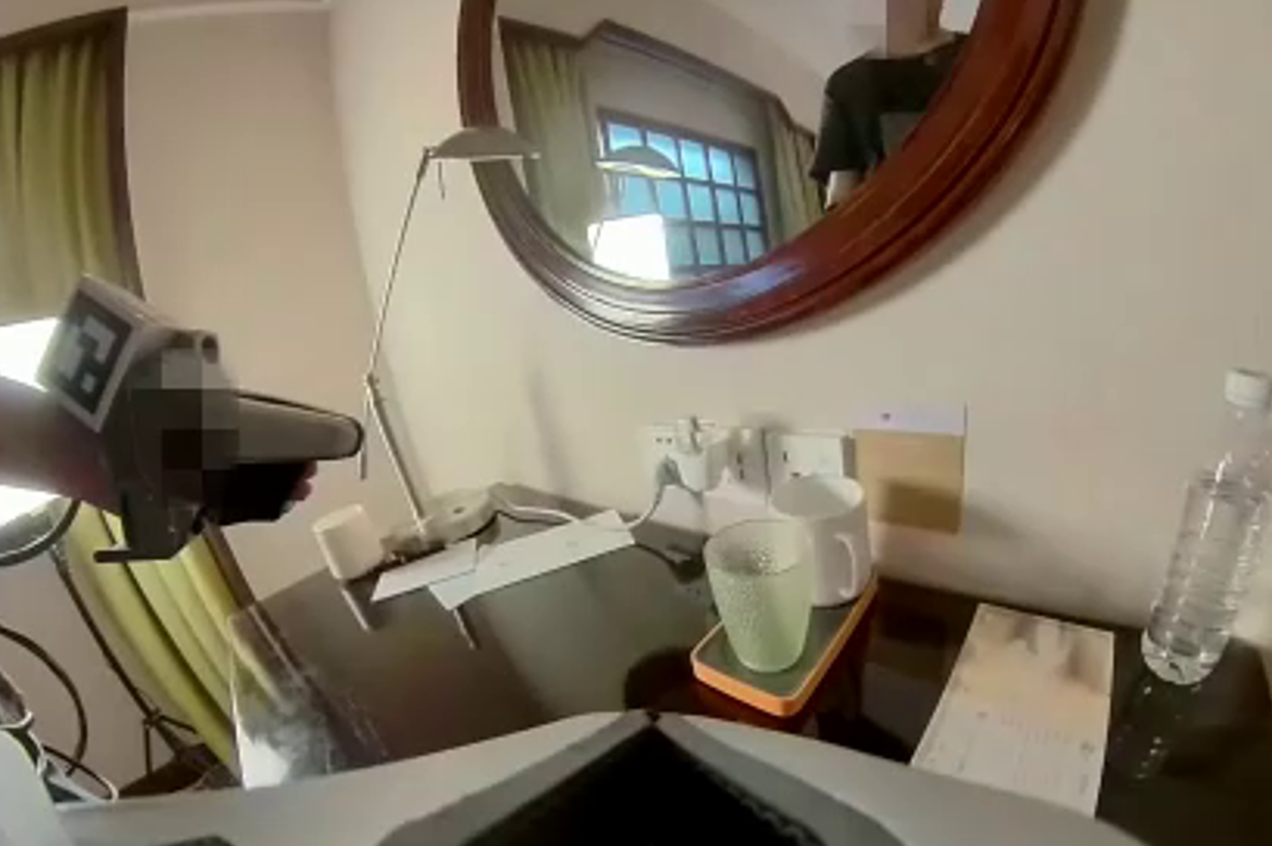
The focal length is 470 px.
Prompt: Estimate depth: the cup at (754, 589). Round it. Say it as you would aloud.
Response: thirty-one centimetres

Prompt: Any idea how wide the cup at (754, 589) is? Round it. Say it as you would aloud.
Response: seven centimetres

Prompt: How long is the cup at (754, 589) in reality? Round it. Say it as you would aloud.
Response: eleven centimetres

